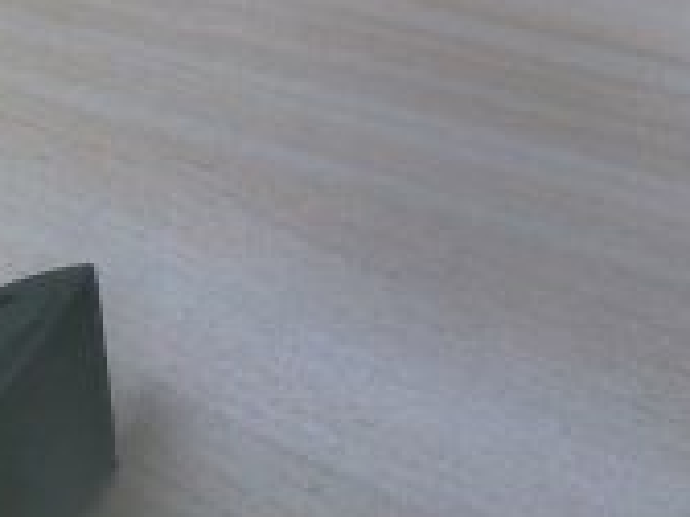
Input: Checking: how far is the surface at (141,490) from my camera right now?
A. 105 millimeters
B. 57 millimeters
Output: A
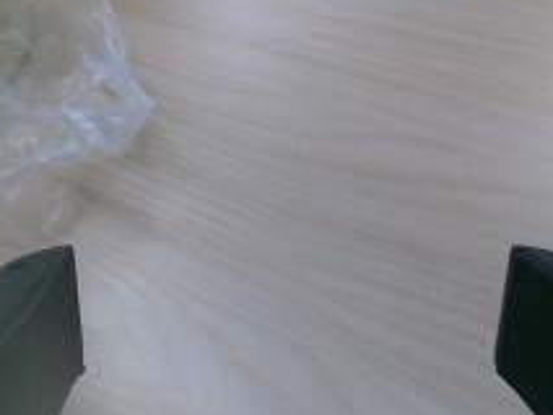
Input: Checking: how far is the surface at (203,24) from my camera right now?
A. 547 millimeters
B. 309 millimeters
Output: B
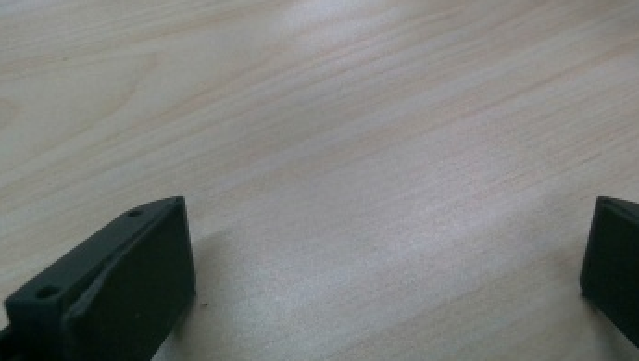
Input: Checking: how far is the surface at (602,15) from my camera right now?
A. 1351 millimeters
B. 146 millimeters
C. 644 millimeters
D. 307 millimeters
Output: B
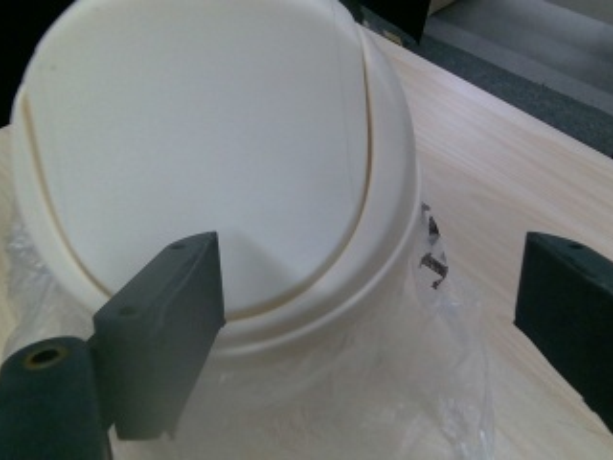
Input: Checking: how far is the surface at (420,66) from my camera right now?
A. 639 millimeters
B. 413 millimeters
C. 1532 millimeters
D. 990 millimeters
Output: B
